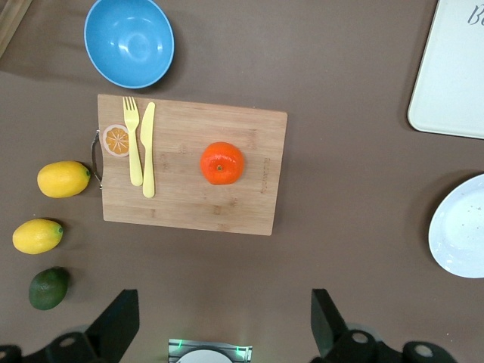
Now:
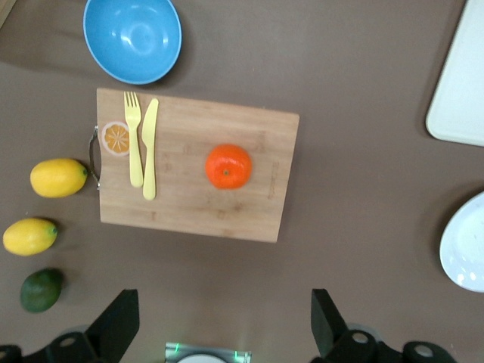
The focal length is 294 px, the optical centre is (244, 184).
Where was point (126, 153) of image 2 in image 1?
[126, 153]
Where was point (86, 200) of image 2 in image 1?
[89, 200]
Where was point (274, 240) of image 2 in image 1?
[269, 234]
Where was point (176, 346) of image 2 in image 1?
[179, 342]
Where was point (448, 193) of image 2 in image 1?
[433, 183]
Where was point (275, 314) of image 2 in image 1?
[273, 307]
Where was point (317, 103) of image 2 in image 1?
[303, 101]
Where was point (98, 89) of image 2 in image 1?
[99, 95]
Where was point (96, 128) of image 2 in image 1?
[98, 131]
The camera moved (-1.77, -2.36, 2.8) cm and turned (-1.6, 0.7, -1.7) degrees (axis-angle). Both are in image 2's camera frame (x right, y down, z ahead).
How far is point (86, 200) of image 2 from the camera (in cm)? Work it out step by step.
Same point in image 1: (89, 200)
Lens distortion: small
Corrected for the turn = (89, 200) rotated by (1.6, -0.7, 1.7) degrees = (84, 187)
Parallax in y = 187 - 200 = -13 px
Pixels from centre = 187 - 184 = 3 px
Depth = (focal length * move down - pixels from centre * move ahead) / parallax = (294 * (-2.36) - 3 * 2.8) / (-13) = (-693.84 - 8.4) / (-13) = -702.24 / (-13) = 54.0 cm
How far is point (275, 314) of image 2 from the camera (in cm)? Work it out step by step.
Same point in image 1: (273, 307)
Lens distortion: small
Corrected for the turn = (273, 307) rotated by (1.6, -0.7, 1.7) degrees = (266, 298)
Parallax in y = 298 - 314 = -16 px
Pixels from centre = 298 - 184 = 114 px
Depth = (focal length * move down - pixels from centre * move ahead) / parallax = (294 * (-2.36) - 114 * 2.8) / (-16) = (-693.84 - 319.2) / (-16) = -1013.04 / (-16) = 63.3 cm
